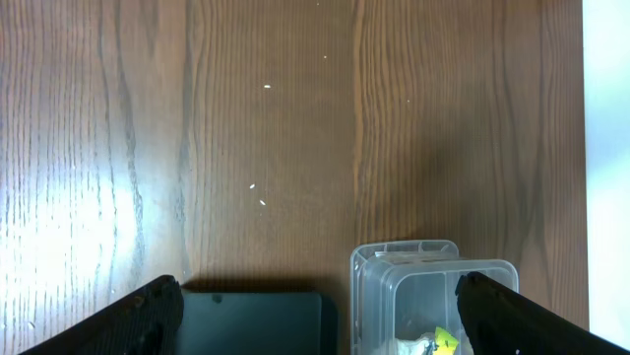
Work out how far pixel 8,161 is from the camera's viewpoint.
12.2 in.

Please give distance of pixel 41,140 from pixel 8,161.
1.4 in.

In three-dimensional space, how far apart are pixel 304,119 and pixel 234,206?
5.0 in.

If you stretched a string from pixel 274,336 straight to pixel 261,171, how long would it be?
7.2 in.

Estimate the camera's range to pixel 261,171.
14.3 in.

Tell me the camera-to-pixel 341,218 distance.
15.0 in.

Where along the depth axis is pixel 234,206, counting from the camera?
14.0 in.

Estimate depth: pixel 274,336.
13.9 in.

